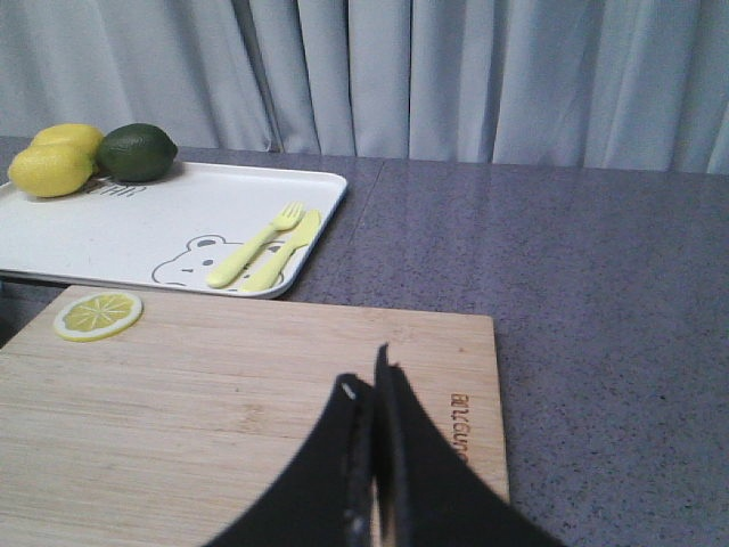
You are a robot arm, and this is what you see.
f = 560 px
estimated depth of the spot at (352, 107) (millimeters): 737
the spot at (447, 197) compared to the spot at (326, 514), nearer: spot at (326, 514)
the spot at (257, 492) depth estimate (millimeters): 281
